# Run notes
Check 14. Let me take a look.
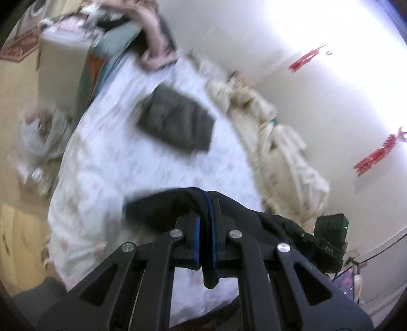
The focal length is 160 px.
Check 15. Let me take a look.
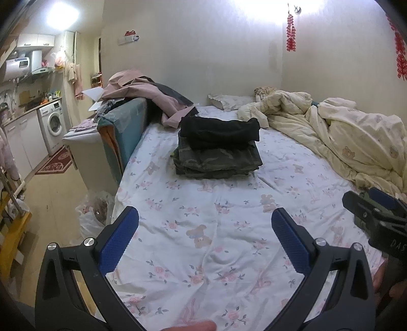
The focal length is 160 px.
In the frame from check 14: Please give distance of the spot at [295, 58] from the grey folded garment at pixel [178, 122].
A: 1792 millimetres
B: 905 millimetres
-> A
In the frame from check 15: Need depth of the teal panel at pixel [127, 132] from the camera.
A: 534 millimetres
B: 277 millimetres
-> A
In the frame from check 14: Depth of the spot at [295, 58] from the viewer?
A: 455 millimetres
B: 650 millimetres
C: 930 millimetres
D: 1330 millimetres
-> D
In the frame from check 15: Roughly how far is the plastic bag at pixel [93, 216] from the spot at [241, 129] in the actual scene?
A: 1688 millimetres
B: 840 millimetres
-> B
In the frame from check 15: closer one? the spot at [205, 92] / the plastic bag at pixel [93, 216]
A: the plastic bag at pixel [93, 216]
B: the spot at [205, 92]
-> A
